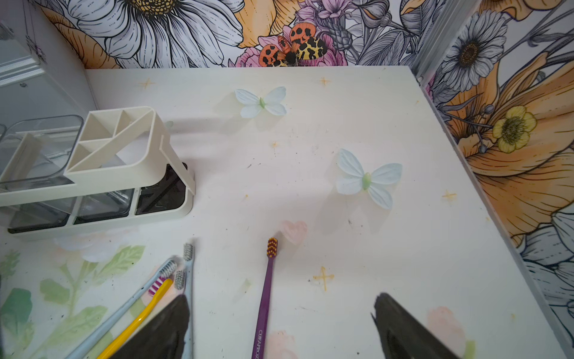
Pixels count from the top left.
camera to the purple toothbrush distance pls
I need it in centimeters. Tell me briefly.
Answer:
Roughly 24.1 cm.
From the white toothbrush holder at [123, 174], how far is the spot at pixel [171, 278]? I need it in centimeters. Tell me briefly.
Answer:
Around 13.1 cm, point to point.
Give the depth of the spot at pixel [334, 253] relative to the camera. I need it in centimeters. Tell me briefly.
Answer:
I'd estimate 26.9 cm.
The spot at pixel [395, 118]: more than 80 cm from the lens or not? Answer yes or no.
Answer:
no
